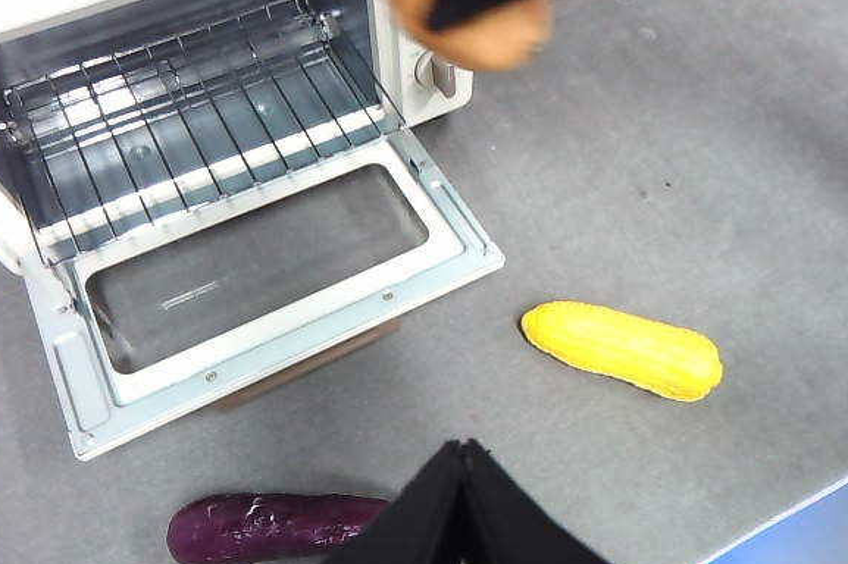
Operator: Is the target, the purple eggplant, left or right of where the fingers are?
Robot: Left.
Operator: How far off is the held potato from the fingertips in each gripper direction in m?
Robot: Right by 0.006 m, then up by 0.090 m, then forward by 0.164 m.
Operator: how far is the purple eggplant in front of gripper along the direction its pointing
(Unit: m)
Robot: 0.212 m.
